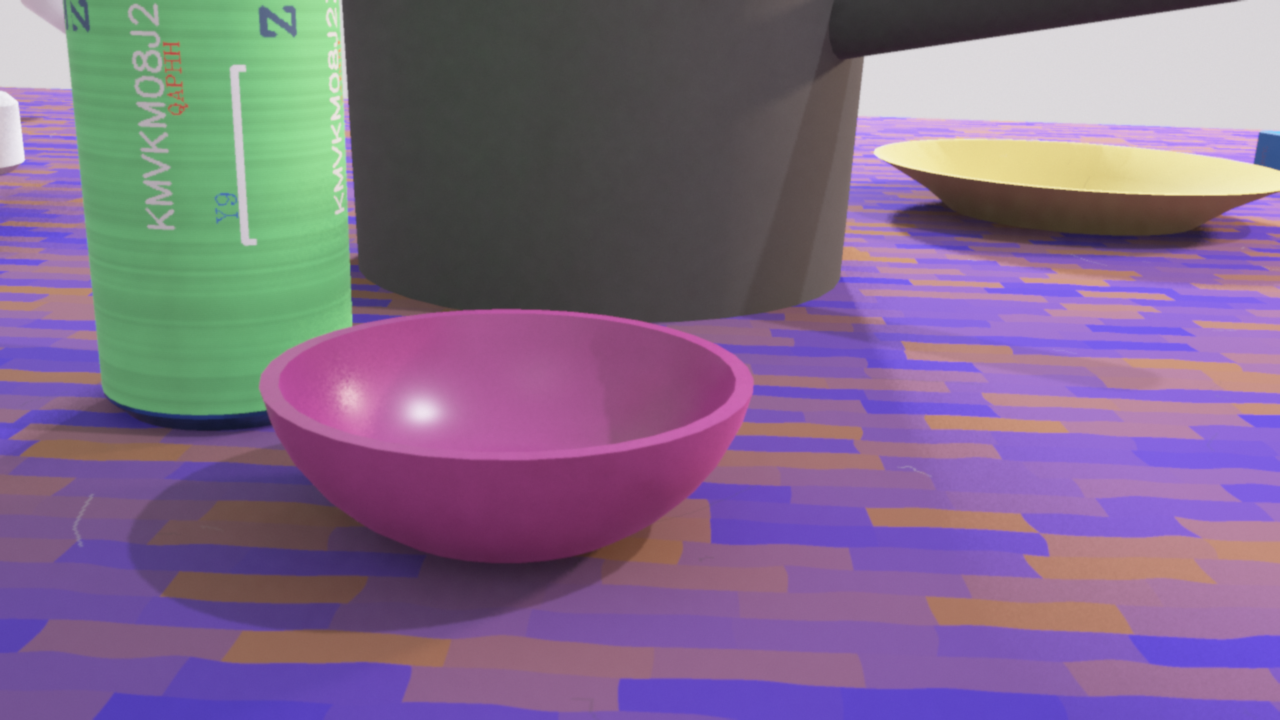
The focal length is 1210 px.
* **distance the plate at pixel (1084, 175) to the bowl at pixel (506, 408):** 452 mm
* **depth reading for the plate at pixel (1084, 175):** 603 mm
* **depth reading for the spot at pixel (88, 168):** 238 mm
